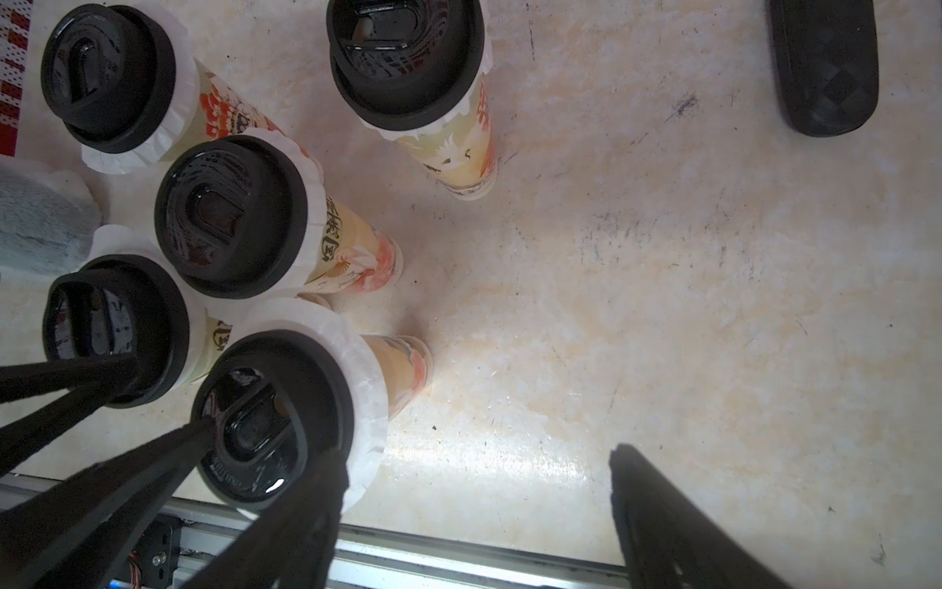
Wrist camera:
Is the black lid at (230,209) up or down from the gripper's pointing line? up
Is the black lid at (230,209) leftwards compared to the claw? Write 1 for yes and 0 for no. 1
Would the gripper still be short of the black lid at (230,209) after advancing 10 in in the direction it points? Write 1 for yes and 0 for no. 0
